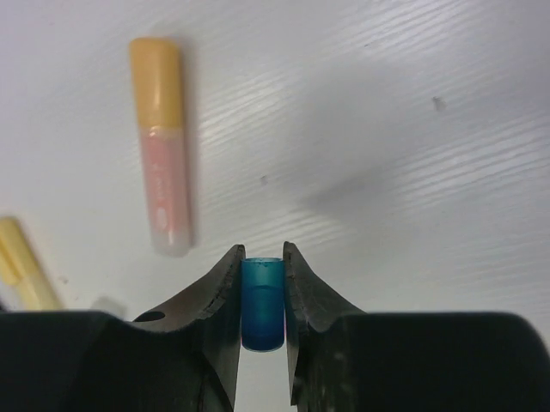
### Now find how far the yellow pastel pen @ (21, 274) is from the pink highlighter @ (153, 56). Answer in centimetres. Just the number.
18.8

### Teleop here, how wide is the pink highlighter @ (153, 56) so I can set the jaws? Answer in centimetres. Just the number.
2.1

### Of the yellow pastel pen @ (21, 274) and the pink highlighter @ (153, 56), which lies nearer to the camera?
pink highlighter

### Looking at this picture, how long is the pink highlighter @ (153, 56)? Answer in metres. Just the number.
0.115

